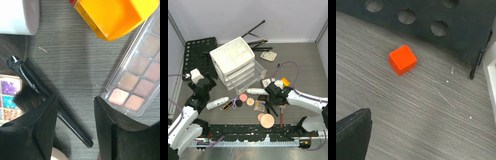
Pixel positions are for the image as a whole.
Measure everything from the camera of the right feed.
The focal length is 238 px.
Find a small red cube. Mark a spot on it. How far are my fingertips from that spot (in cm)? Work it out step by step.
Where the fingertips would meet: pixel (434, 117), depth ≈ 14.9 cm
Small red cube: pixel (402, 59), depth ≈ 28.2 cm
Forward = object depth - fingertip depth = 28.2 - 14.9 = 13.3 cm
Right of the fingertips ≈ -3.9 cm
Down from the fingertips ≈ -5.3 cm
Total distance = √(forward² + right² + down²) = √(13.3² + (-3.9)² + (-5.3)²) = 14.8 cm
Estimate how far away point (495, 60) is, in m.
0.30
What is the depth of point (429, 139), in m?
0.29
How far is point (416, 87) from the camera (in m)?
0.30
